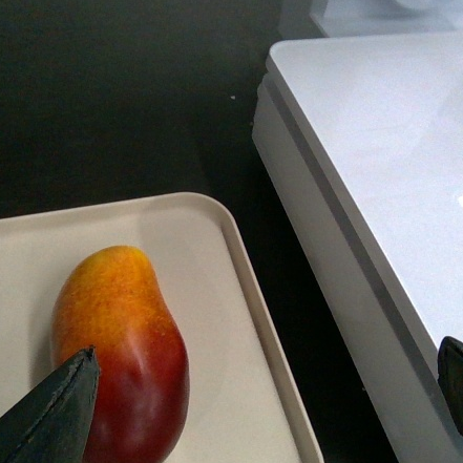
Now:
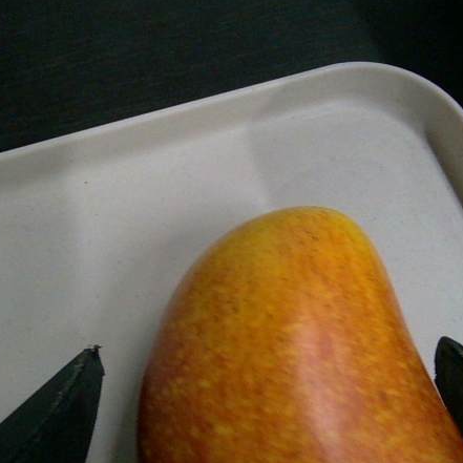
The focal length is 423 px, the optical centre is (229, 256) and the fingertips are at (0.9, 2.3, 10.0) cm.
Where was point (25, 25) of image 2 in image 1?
[35, 160]
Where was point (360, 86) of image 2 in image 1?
[192, 203]
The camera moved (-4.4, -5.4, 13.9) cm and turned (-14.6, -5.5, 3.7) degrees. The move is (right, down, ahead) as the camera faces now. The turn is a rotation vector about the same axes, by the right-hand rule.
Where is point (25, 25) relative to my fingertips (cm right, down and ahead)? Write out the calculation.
In image 1: (35, 160)
Lens distortion: small
Without the rotation = (35, 160) rotated by (14.6, 5.5, -3.7) degrees = (58, 56)
Parallax in x = 58 - 25 = 33 px
Pixels from centre = 58 - 229 = -171 px
Depth = (focal length * move right - pixels from centre * move ahead) / parallax = (423 * (-4.4) - (-171) * 13.9) / 33 = (-1861.2 - (-2376.9)) / 33 = 515.7 / 33 = 15.6 cm
Right of the camera = (x - centre x) * depth / focal length = (25 - 229) * 15.6 / 423 = -7.5 cm
Down from the camera = (y - centre y) * depth / focal length = (25 - 256) * 15.6 / 423 = -8.5 cm
Offset = (right, down, depth) - fingertips = (-7.5, -8.5, 15.6) - (0.9, 2.3, 10.0) = (-8.4, -10.8, 5.6) cm
Would closing now pinch that exact spot? no
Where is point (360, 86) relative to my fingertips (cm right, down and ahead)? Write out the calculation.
In image 1: (192, 203)
Lens distortion: small
Without the rotation = (192, 203) rotated by (14.6, 5.5, -3.7) degrees = (225, 89)
Parallax in x = 225 - 360 = -135 px
Pixels from centre = 225 - 229 = -4 px
Depth = (focal length * move right - pixels from centre * move ahead) / parallax = (423 * (-4.4) - (-4) * 13.9) / (-135) = (-1861.2 - (-55.6)) / (-135) = -1805.6 / (-135) = 13.4 cm
Right of the camera = (x - centre x) * depth / focal length = (360 - 229) * 13.4 / 423 = 4.1 cm
Down from the camera = (y - centre y) * depth / focal length = (86 - 256) * 13.4 / 423 = -5.4 cm
Offset = (right, down, depth) - fingertips = (4.1, -5.4, 13.4) - (0.9, 2.3, 10.0) = (3.2, -7.7, 3.4) cm
Would closing now pinch that exact spot? no
